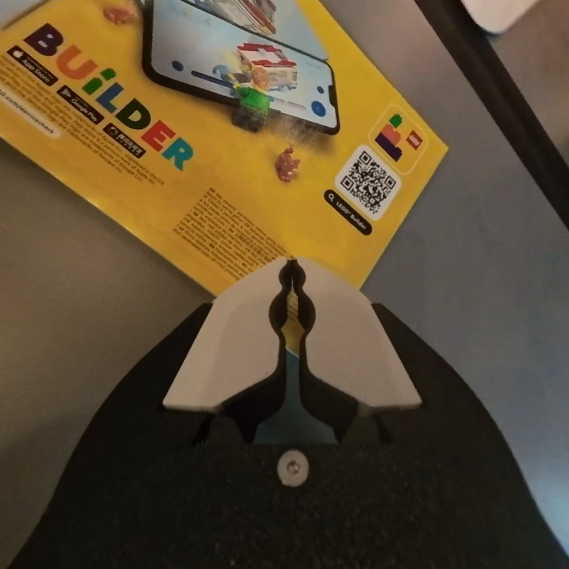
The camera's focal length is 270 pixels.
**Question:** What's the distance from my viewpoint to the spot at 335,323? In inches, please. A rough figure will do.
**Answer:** I'd estimate 3 inches.

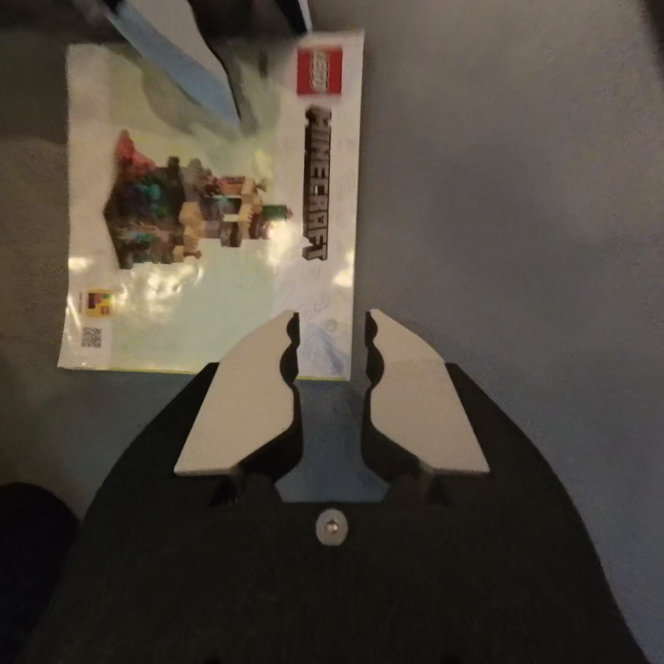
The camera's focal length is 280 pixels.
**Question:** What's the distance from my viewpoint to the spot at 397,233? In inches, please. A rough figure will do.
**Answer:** I'd estimate 6 inches.

